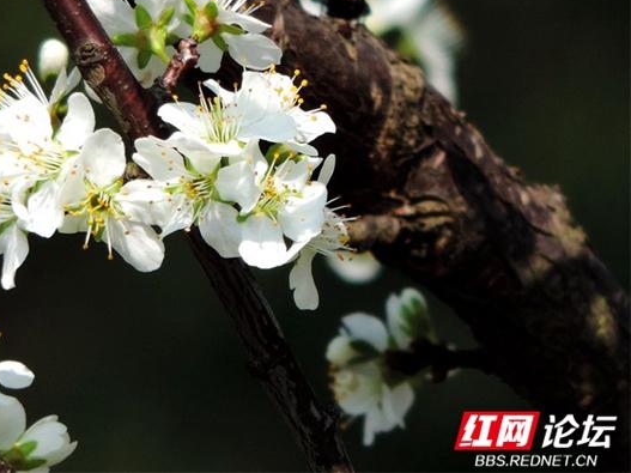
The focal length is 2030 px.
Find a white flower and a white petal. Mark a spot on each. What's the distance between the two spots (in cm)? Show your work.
White flower: at (31, 146), depth ≈ 32.0 cm
White petal: at (12, 254), depth ≈ 32.4 cm
Gap in the image plane ≈ 1.7 cm
Depth gap = 32.4 - 32.0 = 0.4 cm
Total distance = √(gap in the image plane² + depth gap²) = √(1.7² + 0.4²) = 1.7 cm
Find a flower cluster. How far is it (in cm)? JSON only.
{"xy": [183, 187], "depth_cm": 31.2}
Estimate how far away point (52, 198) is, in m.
0.32
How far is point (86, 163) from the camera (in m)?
0.32
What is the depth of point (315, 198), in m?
0.31
